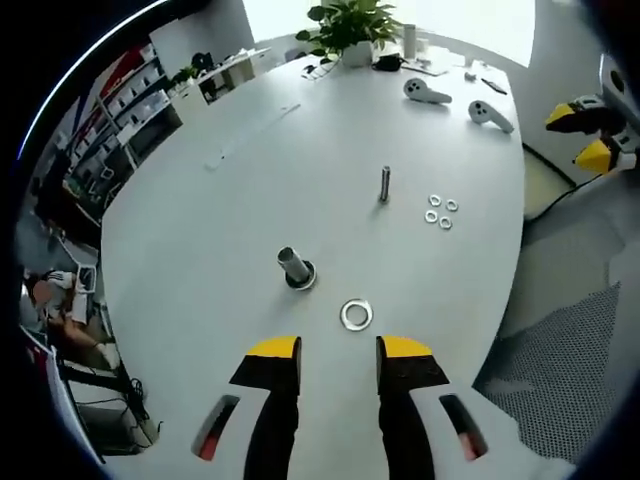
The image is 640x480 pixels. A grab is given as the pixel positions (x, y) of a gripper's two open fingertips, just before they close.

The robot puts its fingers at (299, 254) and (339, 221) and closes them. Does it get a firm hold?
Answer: No

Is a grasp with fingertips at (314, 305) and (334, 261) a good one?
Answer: No

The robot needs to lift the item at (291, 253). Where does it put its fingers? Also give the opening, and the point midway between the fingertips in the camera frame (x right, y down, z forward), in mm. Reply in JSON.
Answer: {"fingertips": [[274, 293], [318, 246]], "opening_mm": 65, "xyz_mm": [-38, 26, 209]}

